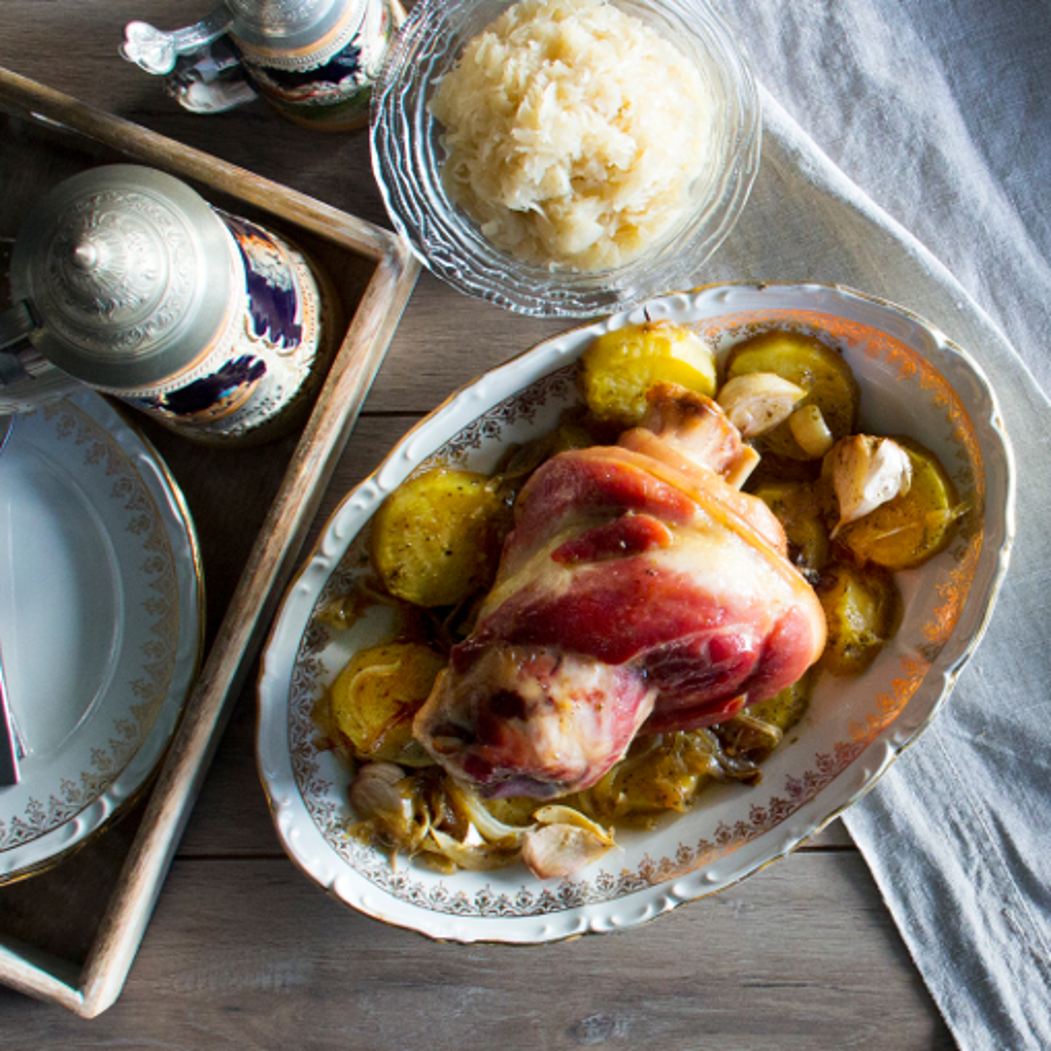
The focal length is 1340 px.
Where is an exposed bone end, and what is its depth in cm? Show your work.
Pixel: (692, 432)
Edge pixels: (647, 409), (754, 463)
Size in the image = sqrt((754 - 647)^2 + (463 - 409)^2) = 120 px
True size ≈ 4.8 cm
Distance = focal length * true size / size in the image = 1340 * 4.8 / 120 = 53.6 cm
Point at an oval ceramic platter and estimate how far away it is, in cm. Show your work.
Pixel: (723, 812)
Edge pixels: (296, 862), (996, 416)
Size in the image = sqrt((996 - 296)^2 + (862 - 416)^2) = 830 px
True size ≈ 35.6 cm
Distance = focal length * true size / size in the image = 1340 * 35.6 / 830 = 57.5 cm
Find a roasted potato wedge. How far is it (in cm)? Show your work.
Pixel: (643, 368)
Edge pixels: (581, 387), (709, 349)
Size in the image = sqrt((709 - 581)^2 + (387 - 349)^2) = 134 px
True size ≈ 5.5 cm
Distance = focal length * true size / size in the image = 1340 * 5.5 / 134 = 55.0 cm
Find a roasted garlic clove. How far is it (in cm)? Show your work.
Pixel: (868, 475)
Edge pixels: (833, 535), (890, 440)
Size in the image = sqrt((890 - 833)^2 + (535 - 440)^2) = 111 px
True size ≈ 4.5 cm
Distance = focal length * true size / size in the image = 1340 * 4.5 / 111 = 54.3 cm
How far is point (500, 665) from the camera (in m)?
0.499
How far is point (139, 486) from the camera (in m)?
0.608
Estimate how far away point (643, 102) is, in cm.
52.6
